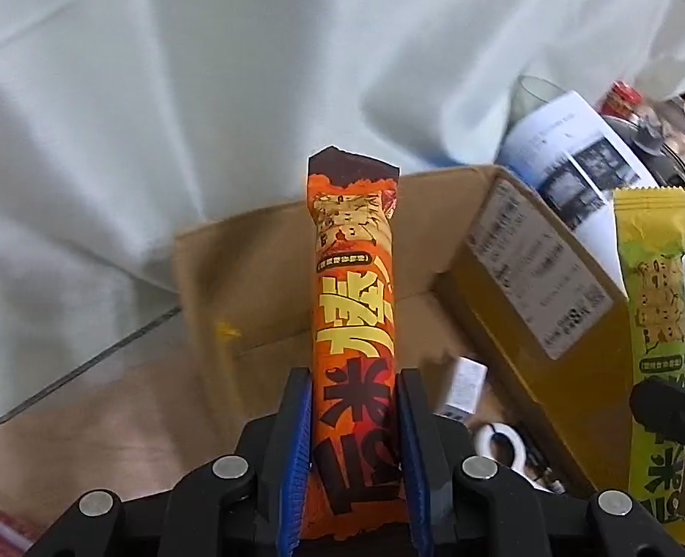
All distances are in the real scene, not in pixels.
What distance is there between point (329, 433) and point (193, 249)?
0.552 ft

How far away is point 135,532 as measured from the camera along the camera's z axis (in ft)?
0.213

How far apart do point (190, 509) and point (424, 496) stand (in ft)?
0.135

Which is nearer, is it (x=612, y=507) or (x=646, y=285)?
(x=612, y=507)

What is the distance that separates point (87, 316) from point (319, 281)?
1.095 feet

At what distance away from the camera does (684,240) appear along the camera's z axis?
0.459 ft

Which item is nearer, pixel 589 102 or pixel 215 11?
pixel 215 11

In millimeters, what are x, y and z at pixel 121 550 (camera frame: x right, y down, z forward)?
(-38, 47, 61)

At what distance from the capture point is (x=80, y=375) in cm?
34.5

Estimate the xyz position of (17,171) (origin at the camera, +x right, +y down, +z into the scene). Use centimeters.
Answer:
(-19.3, -6.1, 21.2)

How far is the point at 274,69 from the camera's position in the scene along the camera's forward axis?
0.275 metres

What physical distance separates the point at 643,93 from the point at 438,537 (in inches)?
40.20

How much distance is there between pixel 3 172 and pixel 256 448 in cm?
23.8

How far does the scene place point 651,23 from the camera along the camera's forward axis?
602mm

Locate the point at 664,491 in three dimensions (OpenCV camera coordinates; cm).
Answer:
(12.4, 8.5, 12.8)

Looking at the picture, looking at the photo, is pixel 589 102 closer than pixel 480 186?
No

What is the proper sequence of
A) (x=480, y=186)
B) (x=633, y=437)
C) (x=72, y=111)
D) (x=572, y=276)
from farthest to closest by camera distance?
1. (x=480, y=186)
2. (x=572, y=276)
3. (x=72, y=111)
4. (x=633, y=437)

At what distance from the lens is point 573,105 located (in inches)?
18.17

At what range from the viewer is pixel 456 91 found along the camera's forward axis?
1.332 ft

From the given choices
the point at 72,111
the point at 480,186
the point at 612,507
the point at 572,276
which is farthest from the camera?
the point at 480,186

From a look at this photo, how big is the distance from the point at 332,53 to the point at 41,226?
238 mm

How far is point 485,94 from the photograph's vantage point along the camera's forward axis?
43.2 cm

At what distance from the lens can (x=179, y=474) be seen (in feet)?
1.000
